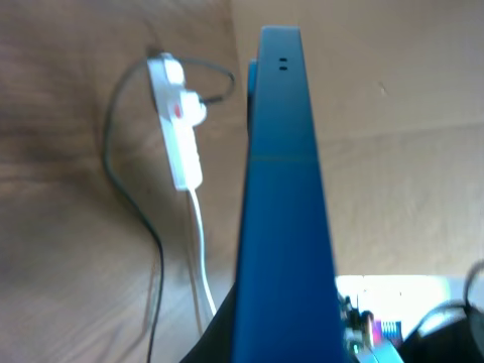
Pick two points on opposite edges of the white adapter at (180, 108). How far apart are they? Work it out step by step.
Physical size ≈ 21.0 cm
Opposite edges: (167, 53), (199, 184)
Size in the image = √((199 - 167)² + (184 - 53)²) = 135 px
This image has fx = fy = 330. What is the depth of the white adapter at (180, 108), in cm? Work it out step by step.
Distance = focal length · physical size / size in the image = 330 · 21.0 / 135 = 51.3 cm
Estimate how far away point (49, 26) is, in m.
0.332
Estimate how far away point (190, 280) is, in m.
0.547
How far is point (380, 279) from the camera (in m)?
0.907
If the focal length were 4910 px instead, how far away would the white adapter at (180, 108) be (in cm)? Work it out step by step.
Distance = focal length · physical size / size in the image = 4910 · 21.0 / 135 = 763.8 cm
